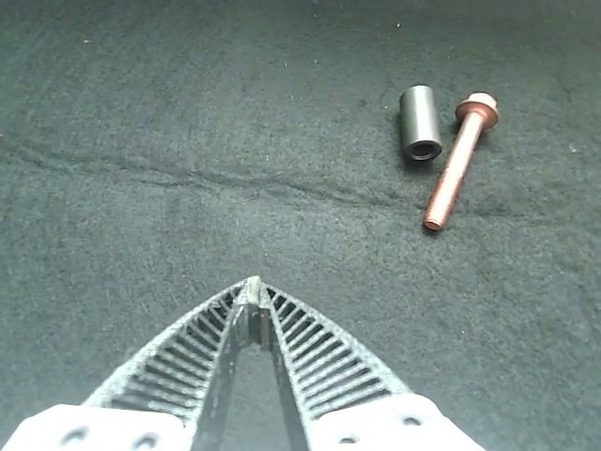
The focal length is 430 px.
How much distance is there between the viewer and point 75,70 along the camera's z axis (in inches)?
9.27

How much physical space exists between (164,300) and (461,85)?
191 millimetres

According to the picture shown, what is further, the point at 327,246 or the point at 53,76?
the point at 53,76

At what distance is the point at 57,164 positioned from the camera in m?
0.209

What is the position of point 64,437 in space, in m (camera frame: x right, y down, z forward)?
(-0.036, 0.035, 0.068)

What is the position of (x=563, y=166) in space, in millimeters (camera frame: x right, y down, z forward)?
(136, -26, 214)

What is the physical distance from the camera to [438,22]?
25.9cm

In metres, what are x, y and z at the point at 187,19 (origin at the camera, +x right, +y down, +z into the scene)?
(-0.062, -0.119, 0.256)

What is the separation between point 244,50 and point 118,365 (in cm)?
17.7

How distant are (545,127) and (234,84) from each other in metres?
0.167

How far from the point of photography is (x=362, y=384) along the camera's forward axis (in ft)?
0.281

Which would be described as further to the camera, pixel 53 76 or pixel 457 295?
pixel 53 76

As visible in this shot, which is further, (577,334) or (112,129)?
(112,129)

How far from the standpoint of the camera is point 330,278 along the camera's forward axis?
18.5cm

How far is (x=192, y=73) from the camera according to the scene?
0.237 m

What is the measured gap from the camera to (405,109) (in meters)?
0.214

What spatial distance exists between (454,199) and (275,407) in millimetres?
123

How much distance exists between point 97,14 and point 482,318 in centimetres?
26.6

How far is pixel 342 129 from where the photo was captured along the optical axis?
222 mm

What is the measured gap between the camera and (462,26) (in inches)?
10.14

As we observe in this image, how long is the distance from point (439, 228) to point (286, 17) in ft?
0.516
